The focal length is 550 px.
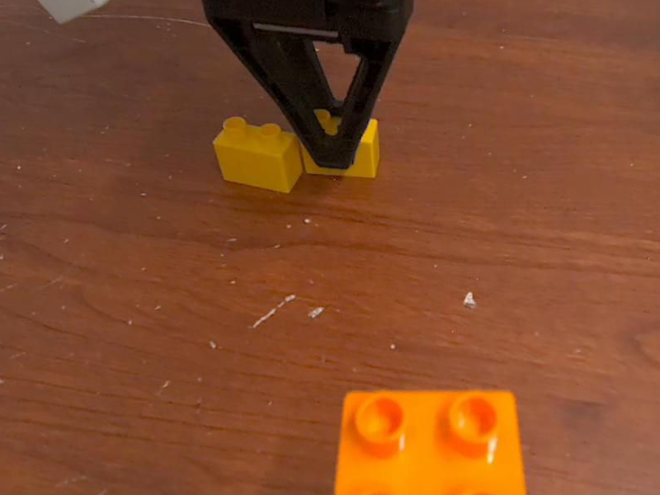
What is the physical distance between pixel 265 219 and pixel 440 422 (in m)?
0.150

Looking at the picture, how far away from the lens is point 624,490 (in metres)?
0.143

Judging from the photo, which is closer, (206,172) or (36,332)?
(36,332)

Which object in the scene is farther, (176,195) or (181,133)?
(181,133)

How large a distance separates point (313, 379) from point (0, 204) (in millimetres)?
160

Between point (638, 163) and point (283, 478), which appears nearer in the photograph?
point (283, 478)

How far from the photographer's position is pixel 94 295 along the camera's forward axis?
0.218m

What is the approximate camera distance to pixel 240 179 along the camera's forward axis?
250mm

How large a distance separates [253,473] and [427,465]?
86mm

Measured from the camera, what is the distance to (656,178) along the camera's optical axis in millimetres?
224

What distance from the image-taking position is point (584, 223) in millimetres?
211

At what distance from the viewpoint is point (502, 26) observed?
1.074ft

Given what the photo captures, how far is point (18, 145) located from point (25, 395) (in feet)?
0.445

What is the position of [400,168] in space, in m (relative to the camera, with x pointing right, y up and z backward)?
(0.032, 0.032, -0.246)

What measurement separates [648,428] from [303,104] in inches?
6.40

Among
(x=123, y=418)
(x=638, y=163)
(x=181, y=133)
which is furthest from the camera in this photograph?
(x=181, y=133)

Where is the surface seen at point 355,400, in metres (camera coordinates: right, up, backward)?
(0.005, -0.026, -0.102)

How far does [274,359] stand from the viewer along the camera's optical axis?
0.619 ft

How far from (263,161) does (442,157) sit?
7.8cm

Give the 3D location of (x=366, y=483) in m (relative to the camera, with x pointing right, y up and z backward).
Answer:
(0.007, -0.037, -0.092)

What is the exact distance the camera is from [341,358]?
18.5 centimetres

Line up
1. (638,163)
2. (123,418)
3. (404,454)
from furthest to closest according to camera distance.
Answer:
1. (638,163)
2. (123,418)
3. (404,454)

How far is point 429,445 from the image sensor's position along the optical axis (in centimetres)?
9.4
